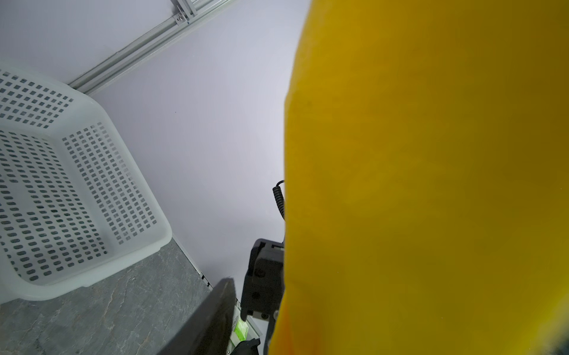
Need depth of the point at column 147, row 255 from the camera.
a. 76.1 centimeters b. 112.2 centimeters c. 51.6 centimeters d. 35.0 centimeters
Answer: d. 35.0 centimeters
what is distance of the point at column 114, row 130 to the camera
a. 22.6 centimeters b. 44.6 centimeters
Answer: b. 44.6 centimeters
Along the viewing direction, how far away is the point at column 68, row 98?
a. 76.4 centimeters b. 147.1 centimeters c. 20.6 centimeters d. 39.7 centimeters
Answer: d. 39.7 centimeters
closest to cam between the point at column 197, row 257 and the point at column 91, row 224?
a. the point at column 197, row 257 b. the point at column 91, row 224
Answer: b. the point at column 91, row 224
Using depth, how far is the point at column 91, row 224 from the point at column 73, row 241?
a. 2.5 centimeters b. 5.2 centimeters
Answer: b. 5.2 centimeters
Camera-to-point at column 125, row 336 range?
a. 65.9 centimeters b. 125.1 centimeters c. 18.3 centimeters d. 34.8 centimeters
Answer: d. 34.8 centimeters
